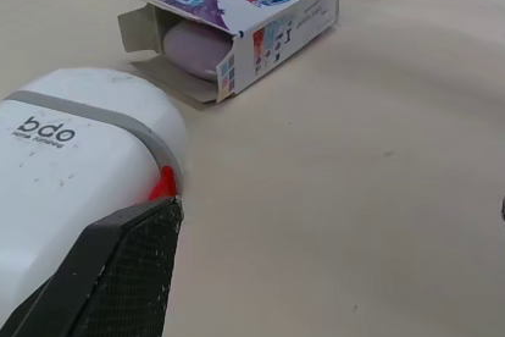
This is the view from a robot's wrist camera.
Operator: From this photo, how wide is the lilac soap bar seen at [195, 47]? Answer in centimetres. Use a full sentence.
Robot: The real width of the lilac soap bar seen at [195, 47] is roughly 2.4cm.
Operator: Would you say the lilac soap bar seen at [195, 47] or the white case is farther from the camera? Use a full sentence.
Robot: Comparing the white case and the lilac soap bar seen at [195, 47], the more distant object is the lilac soap bar.
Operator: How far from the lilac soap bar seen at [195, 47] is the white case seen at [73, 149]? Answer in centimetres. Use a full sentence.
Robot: distance from the white case seen at [73, 149] to the lilac soap bar seen at [195, 47] is roughly 9.7cm
